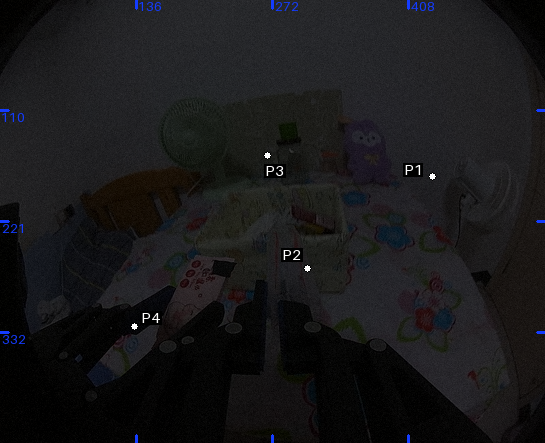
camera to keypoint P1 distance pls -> 60.8 cm
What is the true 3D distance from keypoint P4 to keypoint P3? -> 69.4 cm
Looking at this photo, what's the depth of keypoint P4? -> 10.9 cm
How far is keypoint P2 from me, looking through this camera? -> 13.6 cm
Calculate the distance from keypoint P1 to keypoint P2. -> 80.1 cm
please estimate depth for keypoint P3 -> 70.9 cm
